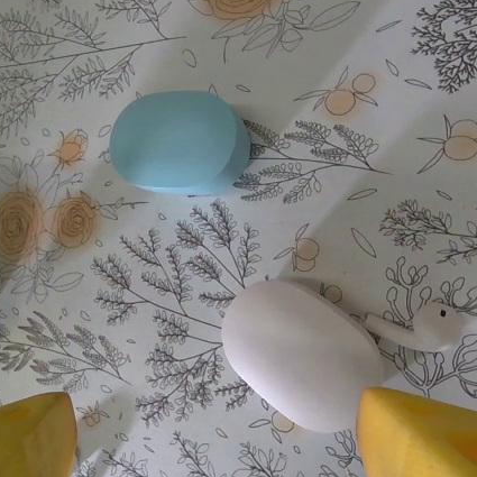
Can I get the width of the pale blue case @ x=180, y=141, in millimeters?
approximately 41 millimeters
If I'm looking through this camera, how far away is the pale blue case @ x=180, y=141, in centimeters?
approximately 17.3 centimeters
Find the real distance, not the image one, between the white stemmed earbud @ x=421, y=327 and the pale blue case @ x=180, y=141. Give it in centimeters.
approximately 11.1 centimeters
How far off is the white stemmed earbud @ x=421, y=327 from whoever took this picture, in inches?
approximately 5.9 inches
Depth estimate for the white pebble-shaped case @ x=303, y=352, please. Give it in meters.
approximately 0.145 meters
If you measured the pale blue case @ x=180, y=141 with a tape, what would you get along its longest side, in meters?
approximately 0.060 meters
